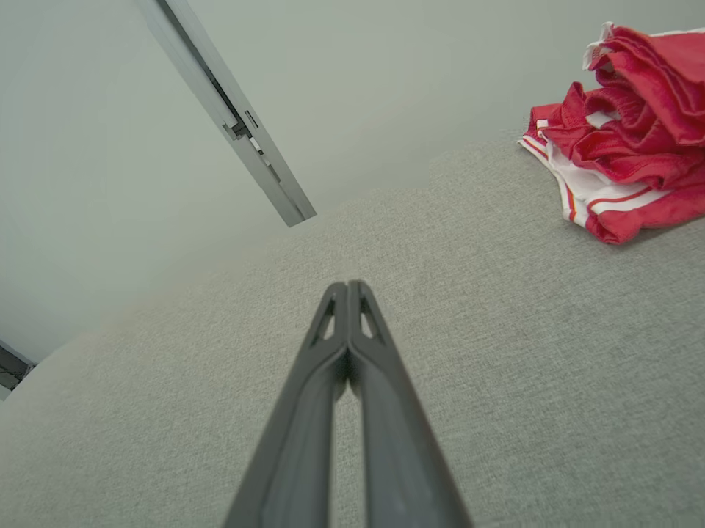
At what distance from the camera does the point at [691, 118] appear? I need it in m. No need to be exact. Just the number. 0.21
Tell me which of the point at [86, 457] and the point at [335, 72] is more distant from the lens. point at [335, 72]
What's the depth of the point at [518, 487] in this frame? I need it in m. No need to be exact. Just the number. 0.17
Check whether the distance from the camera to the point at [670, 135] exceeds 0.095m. Yep
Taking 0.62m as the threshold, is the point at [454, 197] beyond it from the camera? Nope
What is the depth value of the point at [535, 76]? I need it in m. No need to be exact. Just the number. 0.69
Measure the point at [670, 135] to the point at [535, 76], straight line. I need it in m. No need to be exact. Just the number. 0.56
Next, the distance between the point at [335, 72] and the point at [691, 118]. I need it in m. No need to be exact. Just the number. 0.58
